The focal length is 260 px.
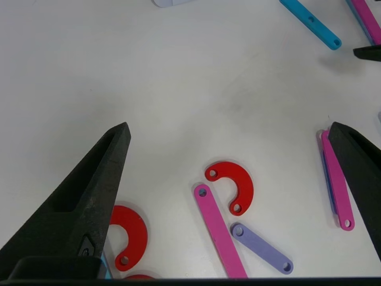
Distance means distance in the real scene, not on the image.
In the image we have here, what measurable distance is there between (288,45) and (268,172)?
0.622ft

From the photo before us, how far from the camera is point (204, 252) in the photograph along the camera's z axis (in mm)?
294

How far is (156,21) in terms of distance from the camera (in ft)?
1.14

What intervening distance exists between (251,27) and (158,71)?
0.496ft

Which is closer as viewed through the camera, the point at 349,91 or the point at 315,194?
the point at 315,194

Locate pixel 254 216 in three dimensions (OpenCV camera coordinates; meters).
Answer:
(0.079, 0.089, 0.308)

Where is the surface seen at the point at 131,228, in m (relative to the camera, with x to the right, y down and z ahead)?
(-0.063, 0.093, 0.284)

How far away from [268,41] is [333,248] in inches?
11.50

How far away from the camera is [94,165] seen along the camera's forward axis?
0.317ft

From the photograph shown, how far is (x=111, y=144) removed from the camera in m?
0.11

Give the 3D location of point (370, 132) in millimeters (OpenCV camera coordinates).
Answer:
(259, -15, 346)

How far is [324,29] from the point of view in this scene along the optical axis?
36.3 cm

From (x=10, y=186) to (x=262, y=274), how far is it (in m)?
0.30

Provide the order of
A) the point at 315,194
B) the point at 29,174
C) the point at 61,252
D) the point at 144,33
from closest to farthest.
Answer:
1. the point at 61,252
2. the point at 29,174
3. the point at 315,194
4. the point at 144,33

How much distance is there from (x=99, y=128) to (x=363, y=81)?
37.5cm

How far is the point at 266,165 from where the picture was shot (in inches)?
12.65

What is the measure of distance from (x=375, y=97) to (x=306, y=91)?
11.3cm

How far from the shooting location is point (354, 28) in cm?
37.9

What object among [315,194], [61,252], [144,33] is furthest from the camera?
[144,33]

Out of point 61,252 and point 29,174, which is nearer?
point 61,252

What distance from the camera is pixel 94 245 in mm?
85

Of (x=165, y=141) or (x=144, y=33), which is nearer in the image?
(x=165, y=141)

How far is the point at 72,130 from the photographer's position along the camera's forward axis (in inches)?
12.09
